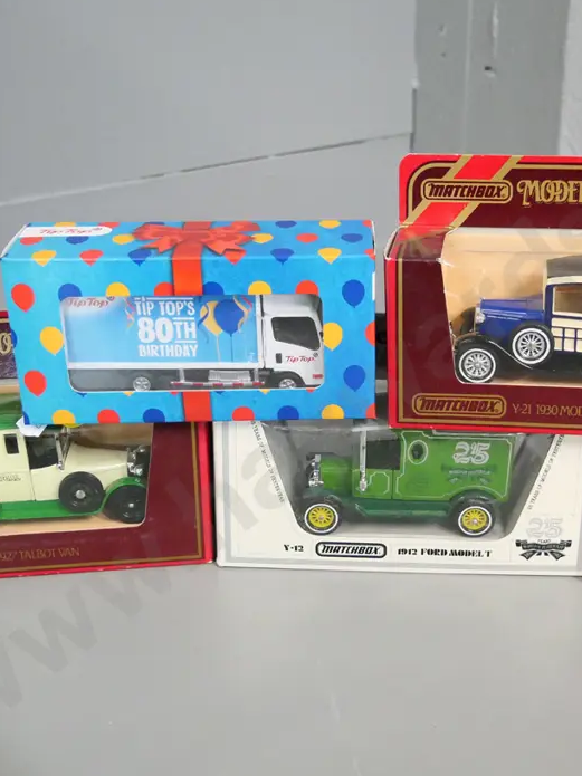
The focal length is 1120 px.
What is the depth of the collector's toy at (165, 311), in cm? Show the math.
Edges: (10, 325), (374, 321)
Actual size ≈ 15.4 cm
Apparent size = √((374 - 10)² + (325 - 321)²) = 364 px
Depth = focal length · actual size / apparent size = 1120 · 15.4 / 364 = 47.4 cm
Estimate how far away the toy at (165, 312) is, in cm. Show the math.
Edges: (10, 323), (376, 314)
Actual size ≈ 15.5 cm
Apparent size = √((376 - 10)² + (323 - 314)²) = 366 px
Depth = focal length · actual size / apparent size = 1120 · 15.5 / 366 = 47.4 cm
